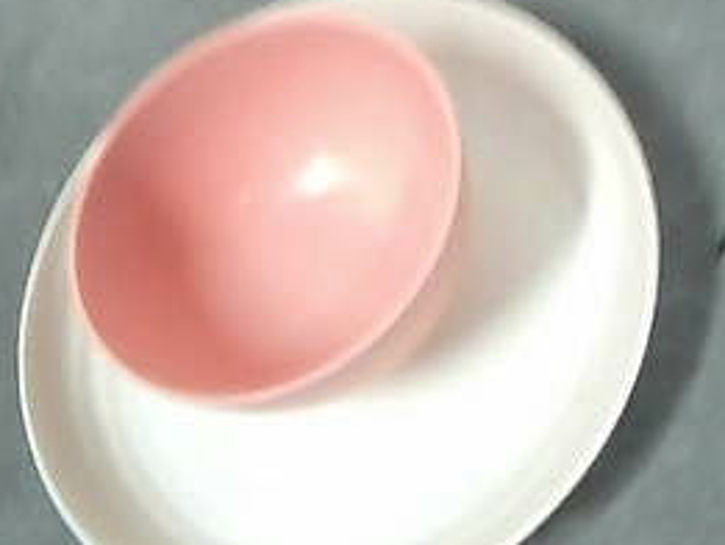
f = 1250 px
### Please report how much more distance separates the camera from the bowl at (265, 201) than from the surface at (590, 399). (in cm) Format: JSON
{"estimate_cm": 7.6}

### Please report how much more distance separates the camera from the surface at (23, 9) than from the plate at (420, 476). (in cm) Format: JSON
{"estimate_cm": 14.7}

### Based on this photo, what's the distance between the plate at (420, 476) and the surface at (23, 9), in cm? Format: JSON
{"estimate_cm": 26.8}

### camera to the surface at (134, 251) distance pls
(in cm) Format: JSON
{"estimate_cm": 38.1}

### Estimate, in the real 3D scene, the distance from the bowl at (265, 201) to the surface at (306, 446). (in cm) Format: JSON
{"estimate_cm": 8.6}

